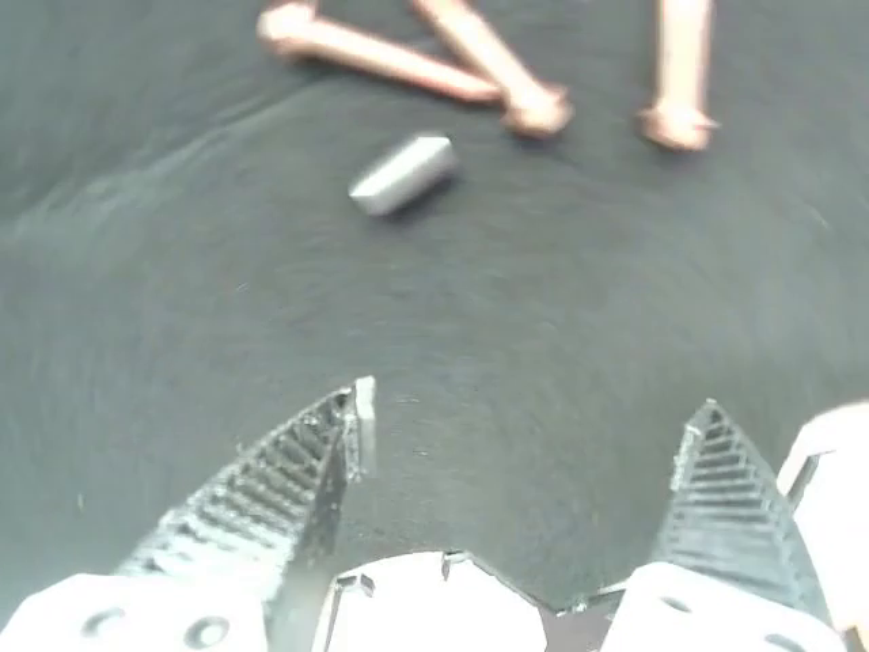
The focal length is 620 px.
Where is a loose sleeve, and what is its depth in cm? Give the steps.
Pixel: (403, 174)
Endpoints: (358, 206), (450, 142)
Size in pixels = sqrt((450 - 358)^2 + (206 - 142)^2) = 112 px
Actual size ≈ 4.1 cm
Distance from the camera = focal length * actual size / size in pixels = 620 * 4.1 / 112 = 22.7 cm
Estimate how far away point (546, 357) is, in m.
0.255
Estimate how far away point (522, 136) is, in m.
0.228
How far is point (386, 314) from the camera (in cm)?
25.0
